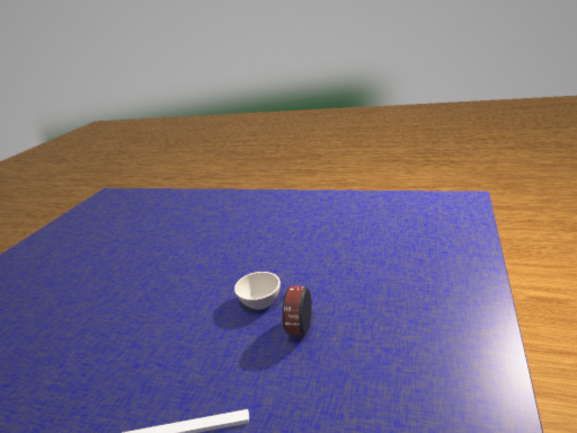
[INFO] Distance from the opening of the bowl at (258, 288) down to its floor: 3.9 centimeters
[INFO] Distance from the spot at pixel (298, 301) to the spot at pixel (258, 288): 18.2 centimeters
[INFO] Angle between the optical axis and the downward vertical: 63°
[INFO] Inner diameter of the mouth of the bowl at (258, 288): 8.5 centimeters
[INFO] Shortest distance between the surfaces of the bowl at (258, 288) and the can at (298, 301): 4.1 centimeters
